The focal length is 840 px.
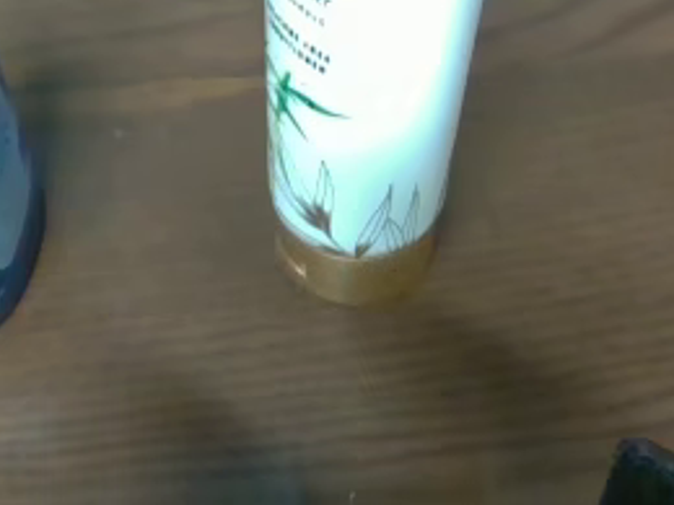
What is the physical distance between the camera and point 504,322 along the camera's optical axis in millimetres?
255

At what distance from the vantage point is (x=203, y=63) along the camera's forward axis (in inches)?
12.54

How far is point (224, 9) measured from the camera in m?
0.339

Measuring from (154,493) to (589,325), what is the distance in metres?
0.130

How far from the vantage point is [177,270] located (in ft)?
0.859

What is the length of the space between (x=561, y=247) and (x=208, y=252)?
10.8 cm

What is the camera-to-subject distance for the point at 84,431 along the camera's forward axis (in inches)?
9.00

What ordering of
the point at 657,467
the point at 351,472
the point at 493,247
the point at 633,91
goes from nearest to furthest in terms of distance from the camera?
the point at 657,467 < the point at 351,472 < the point at 493,247 < the point at 633,91

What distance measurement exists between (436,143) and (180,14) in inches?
6.71

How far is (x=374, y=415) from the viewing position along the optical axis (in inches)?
9.29

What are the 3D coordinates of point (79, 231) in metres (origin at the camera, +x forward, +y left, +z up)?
(0.270, 0.085, 0.007)

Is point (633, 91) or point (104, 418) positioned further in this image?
point (633, 91)

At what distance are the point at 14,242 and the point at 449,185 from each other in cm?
14.1

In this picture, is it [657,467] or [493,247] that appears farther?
[493,247]

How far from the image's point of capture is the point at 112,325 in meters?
0.249

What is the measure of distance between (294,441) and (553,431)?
0.067 m

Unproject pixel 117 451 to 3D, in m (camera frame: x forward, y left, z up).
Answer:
(0.226, 0.060, -0.054)

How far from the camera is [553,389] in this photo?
0.798 ft

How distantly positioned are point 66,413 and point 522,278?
139 mm

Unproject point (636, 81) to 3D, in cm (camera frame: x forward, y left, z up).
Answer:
(31.6, -10.4, 6.1)

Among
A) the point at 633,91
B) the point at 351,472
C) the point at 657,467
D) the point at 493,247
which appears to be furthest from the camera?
the point at 633,91

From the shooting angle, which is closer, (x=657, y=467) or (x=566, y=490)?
(x=657, y=467)

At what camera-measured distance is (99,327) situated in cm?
24.8
